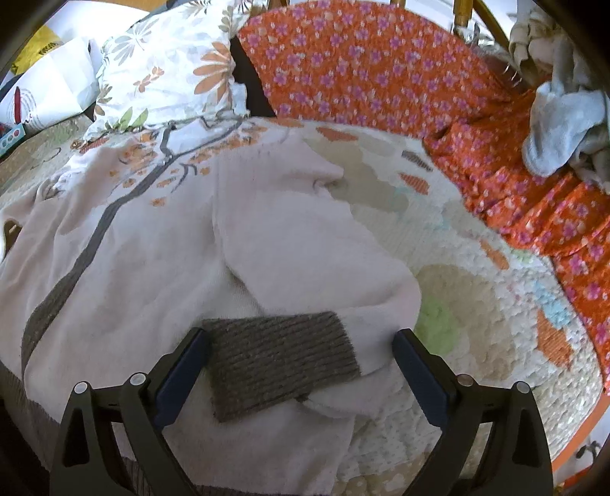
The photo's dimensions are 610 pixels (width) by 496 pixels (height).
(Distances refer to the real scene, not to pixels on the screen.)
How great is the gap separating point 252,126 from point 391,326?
1.332 feet

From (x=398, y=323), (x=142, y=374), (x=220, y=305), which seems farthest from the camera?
(x=220, y=305)

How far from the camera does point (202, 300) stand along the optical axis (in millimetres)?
138

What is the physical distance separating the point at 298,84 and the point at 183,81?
26.7 cm

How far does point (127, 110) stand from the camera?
0.335 metres

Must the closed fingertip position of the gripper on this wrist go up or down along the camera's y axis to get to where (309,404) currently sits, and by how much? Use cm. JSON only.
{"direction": "down", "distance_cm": 3.1}

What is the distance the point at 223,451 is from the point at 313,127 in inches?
20.02

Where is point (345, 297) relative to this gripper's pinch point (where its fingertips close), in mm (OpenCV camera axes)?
(24, -18, -1)

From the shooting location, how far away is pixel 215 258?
0.151 m

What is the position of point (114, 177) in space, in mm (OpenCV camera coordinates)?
(-254, -116, 228)

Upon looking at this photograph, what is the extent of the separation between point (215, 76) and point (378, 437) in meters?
0.592

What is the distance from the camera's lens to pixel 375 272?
13.8 centimetres

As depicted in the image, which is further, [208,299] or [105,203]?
[105,203]

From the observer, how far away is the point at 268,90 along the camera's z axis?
0.454 metres

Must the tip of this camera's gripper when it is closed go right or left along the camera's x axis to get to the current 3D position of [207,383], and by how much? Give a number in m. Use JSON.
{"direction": "left", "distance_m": 0.049}

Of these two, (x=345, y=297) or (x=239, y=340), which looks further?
(x=345, y=297)

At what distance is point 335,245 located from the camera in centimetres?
15.4

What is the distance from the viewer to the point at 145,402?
0.054 meters

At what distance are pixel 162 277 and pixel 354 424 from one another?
0.148 m

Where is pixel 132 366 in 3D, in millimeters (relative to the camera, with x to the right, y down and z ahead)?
(-96, 58, 98)

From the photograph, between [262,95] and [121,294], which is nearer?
[121,294]

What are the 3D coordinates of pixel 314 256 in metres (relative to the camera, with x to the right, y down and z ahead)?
(0.008, -0.004, 0.147)

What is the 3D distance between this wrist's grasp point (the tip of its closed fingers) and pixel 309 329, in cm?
1.9

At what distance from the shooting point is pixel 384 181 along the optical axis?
0.309m

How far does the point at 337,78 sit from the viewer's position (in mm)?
424

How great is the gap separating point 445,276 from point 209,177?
260mm

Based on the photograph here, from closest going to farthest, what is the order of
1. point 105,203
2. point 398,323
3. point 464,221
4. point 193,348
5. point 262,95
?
point 193,348 → point 398,323 → point 105,203 → point 464,221 → point 262,95
